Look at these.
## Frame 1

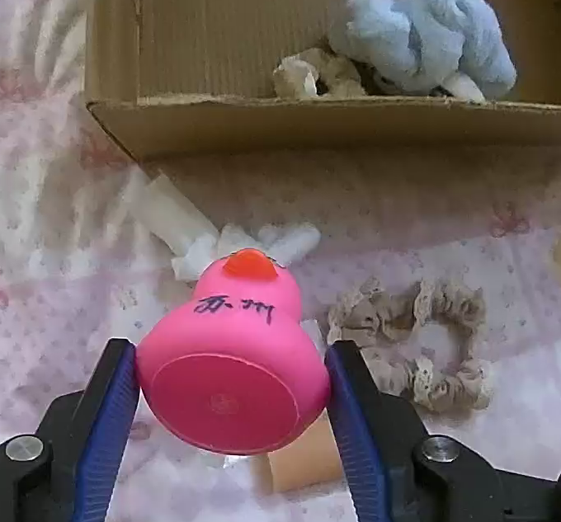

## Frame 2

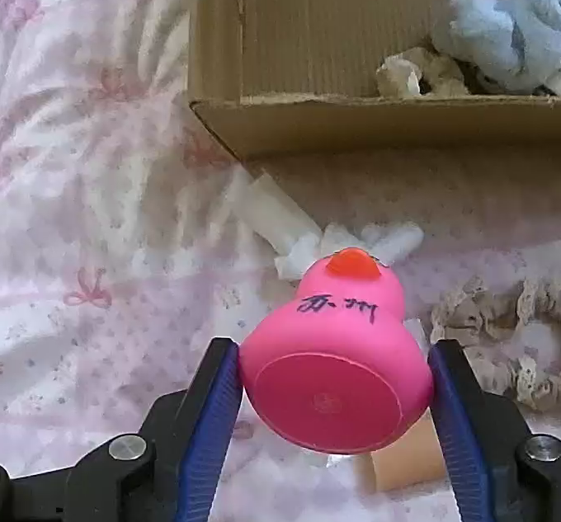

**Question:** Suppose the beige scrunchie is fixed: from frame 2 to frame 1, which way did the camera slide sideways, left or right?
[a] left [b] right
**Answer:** [b] right

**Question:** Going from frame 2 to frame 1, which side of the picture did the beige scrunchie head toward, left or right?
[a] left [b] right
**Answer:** [a] left

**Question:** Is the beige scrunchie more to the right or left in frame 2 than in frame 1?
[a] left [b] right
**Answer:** [b] right

